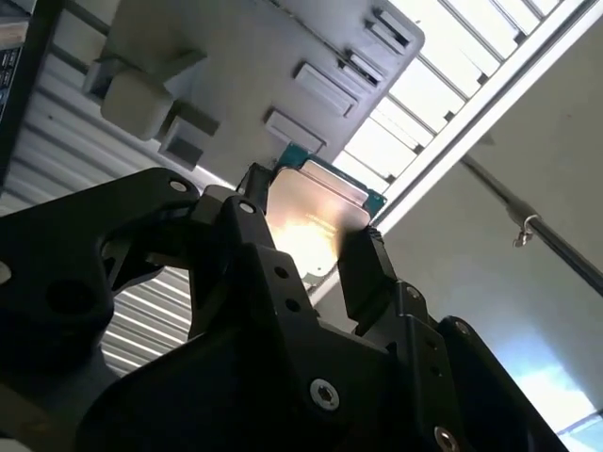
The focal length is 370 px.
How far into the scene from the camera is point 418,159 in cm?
36.9

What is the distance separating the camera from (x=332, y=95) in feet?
1.055

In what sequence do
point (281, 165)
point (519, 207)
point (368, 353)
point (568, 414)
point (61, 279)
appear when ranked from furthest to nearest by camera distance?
point (568, 414) > point (519, 207) > point (281, 165) > point (368, 353) > point (61, 279)

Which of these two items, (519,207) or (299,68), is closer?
(299,68)

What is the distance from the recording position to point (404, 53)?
29.1 centimetres

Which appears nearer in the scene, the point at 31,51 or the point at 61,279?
the point at 61,279

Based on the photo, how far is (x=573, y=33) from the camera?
0.307m

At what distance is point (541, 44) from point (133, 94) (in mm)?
328

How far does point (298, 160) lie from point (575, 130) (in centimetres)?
141.0

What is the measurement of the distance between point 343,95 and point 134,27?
0.180 meters

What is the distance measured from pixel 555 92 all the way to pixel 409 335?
135.4 cm

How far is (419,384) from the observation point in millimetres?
74

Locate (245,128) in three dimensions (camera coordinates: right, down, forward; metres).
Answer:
(-0.051, -0.089, 0.344)

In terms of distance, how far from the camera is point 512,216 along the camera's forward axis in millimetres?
536

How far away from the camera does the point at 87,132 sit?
349mm

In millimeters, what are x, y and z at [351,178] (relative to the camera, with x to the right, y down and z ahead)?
(19, -17, 140)

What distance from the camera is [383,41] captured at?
29.9cm

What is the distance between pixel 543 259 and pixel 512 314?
312 mm

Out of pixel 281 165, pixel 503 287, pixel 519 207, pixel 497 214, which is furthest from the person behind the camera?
pixel 503 287

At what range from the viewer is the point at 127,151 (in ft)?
1.179

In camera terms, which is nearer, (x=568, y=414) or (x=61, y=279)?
(x=61, y=279)

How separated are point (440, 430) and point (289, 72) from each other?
305 mm

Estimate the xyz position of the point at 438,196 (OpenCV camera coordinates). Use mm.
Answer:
(487, -102, 1314)
